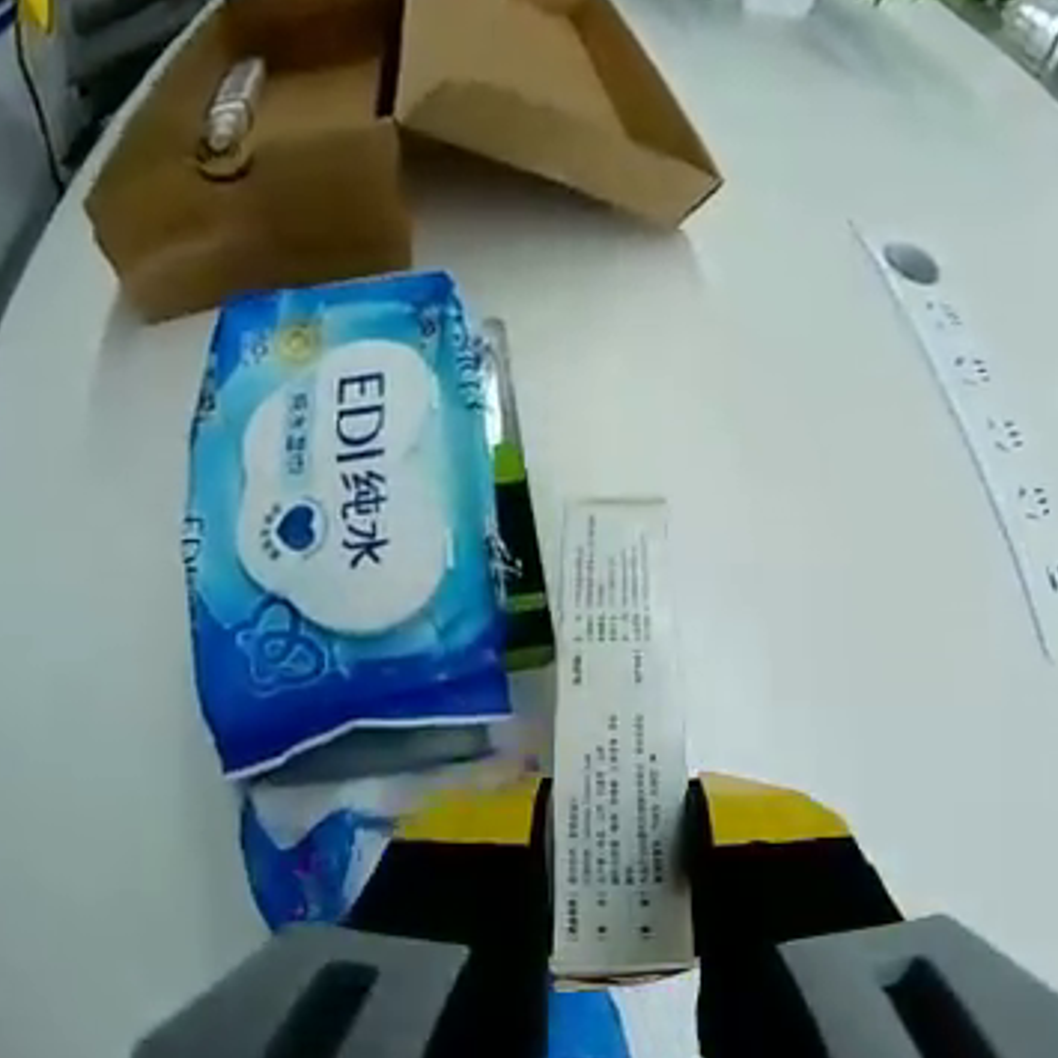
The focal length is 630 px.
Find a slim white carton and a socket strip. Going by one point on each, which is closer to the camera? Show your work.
Slim white carton: pixel (615, 698), depth ≈ 12.8 cm
Socket strip: pixel (990, 427), depth ≈ 29.6 cm
Depths: 12.8 < 29.6
Closer: slim white carton
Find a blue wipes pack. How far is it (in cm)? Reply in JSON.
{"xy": [347, 517], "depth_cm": 18.9}
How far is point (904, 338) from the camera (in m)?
0.314
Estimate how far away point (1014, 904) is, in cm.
19.0
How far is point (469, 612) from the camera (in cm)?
18.3
